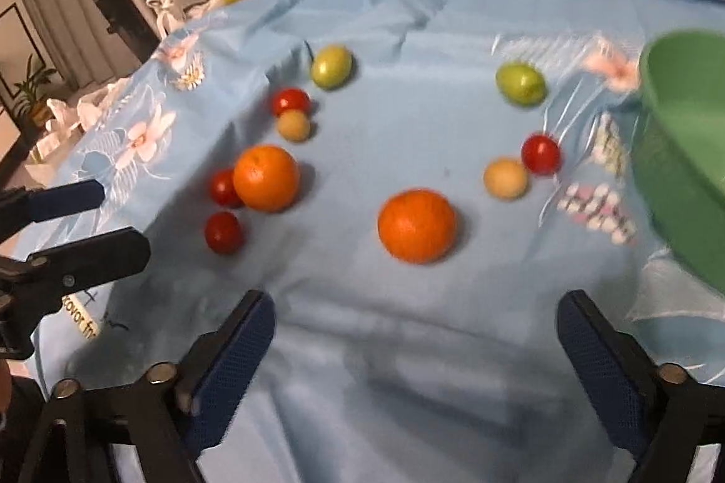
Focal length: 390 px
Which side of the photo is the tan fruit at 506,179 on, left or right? right
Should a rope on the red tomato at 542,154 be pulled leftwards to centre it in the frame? yes
